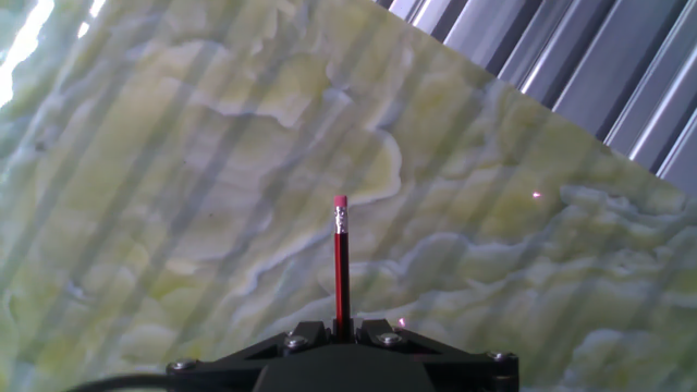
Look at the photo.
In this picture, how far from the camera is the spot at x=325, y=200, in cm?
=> 31.2 cm
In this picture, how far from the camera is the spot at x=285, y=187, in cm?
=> 31.2 cm
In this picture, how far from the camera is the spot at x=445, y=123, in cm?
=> 30.9 cm
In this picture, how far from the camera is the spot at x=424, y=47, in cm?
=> 30.8 cm
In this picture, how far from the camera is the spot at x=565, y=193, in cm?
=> 30.9 cm
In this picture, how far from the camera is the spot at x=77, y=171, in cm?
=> 31.4 cm
